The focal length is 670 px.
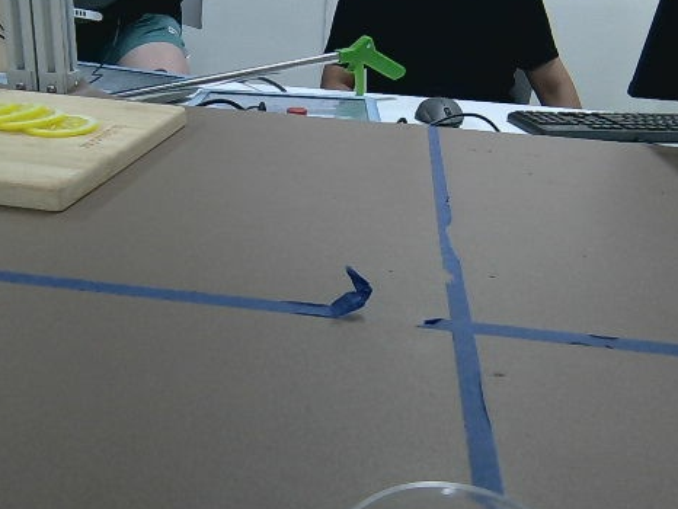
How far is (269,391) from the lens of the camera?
0.866 ft

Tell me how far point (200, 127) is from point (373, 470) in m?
0.455

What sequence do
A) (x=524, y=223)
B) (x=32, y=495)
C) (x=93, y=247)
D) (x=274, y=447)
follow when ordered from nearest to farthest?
(x=32, y=495)
(x=274, y=447)
(x=93, y=247)
(x=524, y=223)

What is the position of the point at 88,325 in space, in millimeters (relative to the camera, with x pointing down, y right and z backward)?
(31, -112, -297)

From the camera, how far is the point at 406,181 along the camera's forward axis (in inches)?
20.37

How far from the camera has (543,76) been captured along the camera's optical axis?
1.586 metres

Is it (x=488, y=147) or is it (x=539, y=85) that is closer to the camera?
(x=488, y=147)

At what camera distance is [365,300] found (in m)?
0.326

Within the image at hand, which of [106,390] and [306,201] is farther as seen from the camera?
[306,201]

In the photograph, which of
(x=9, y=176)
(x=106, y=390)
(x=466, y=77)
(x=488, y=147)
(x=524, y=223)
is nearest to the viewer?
(x=106, y=390)

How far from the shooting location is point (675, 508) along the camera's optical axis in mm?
226

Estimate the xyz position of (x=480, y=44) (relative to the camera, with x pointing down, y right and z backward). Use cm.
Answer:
(-49.0, 33.0, -156.4)

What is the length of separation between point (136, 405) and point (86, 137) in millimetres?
313

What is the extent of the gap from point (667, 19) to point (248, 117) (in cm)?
43.4

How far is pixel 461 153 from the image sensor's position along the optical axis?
59.8 centimetres

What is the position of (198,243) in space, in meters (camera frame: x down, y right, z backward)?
(-0.006, -0.081, -0.385)

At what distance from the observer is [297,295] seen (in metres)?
0.336

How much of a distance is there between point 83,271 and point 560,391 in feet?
0.772

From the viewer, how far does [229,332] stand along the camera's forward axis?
0.300 meters

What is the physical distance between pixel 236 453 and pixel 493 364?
0.398 feet

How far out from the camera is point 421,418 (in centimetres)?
25.7

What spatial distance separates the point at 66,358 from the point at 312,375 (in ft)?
0.331

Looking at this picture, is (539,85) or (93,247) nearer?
(93,247)
